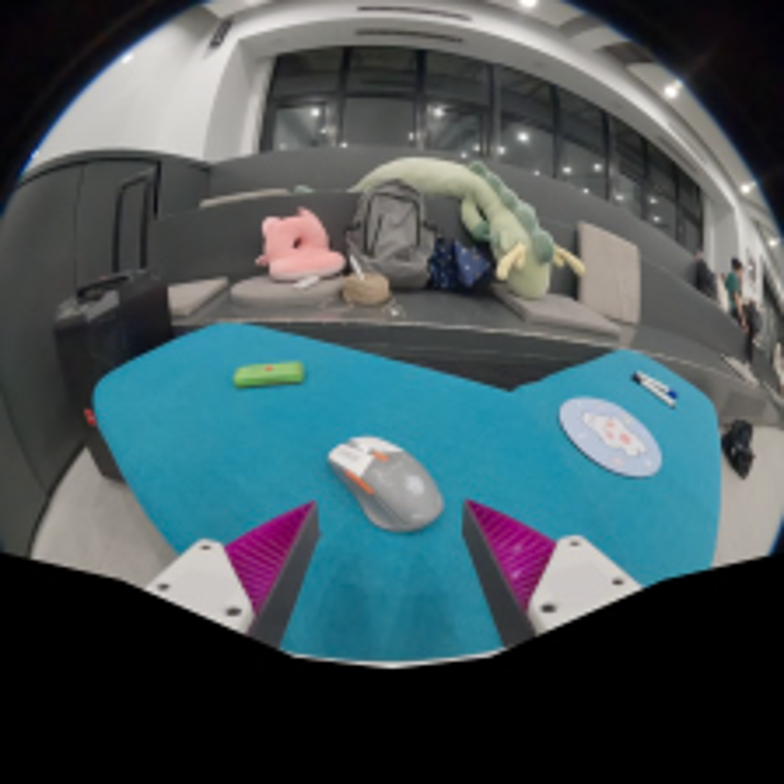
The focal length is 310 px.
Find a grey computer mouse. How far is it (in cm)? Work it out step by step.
Position in the image: (386, 481)
Endpoints: (360, 501), (414, 463)
Span in the image = √((414 − 360)² + (501 − 463)²) = 66 px
Physical span ≈ 6.0 cm
Depth = focal length × physical span ÷ span in the image = 310 × 6.0 ÷ 66 = 28.2 cm
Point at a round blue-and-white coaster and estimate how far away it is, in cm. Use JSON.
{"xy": [617, 432], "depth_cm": 37.6}
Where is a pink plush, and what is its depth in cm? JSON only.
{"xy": [299, 239], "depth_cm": 107.2}
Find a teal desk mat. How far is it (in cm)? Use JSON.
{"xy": [211, 439], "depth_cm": 32.7}
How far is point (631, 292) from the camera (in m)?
1.190
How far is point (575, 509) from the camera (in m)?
0.263
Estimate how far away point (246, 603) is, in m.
0.067
